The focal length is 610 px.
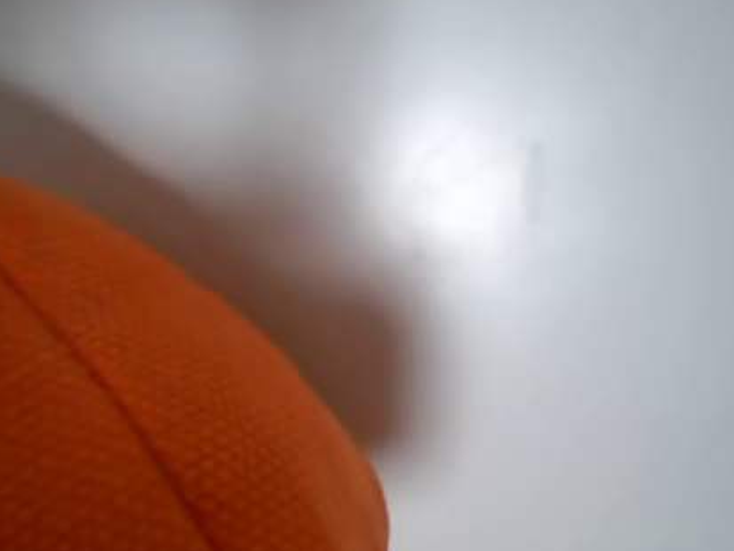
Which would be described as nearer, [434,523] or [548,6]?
[548,6]

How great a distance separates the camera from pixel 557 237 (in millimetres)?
79

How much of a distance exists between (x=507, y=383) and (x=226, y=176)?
0.159ft

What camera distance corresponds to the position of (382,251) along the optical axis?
0.254 feet

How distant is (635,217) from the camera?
7.8cm

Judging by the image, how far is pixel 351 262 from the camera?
0.078m

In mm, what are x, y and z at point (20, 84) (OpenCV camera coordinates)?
(-37, -21, 63)

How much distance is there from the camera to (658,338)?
8.8 cm

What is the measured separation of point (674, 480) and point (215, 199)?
0.271ft

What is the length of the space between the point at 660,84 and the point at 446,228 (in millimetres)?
27

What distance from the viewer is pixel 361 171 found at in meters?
0.072

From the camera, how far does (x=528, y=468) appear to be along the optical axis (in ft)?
0.323

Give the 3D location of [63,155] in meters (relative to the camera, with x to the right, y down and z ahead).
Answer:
(-0.035, -0.014, 0.067)

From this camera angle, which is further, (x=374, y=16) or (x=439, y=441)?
(x=439, y=441)

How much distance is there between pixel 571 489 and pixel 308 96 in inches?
2.91

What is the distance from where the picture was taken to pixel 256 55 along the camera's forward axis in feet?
0.211

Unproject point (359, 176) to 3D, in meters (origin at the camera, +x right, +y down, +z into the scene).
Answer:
(-0.001, -0.012, 0.072)

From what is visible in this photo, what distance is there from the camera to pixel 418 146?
0.233 ft

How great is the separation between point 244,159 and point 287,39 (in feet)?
0.045

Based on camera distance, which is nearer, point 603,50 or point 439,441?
point 603,50
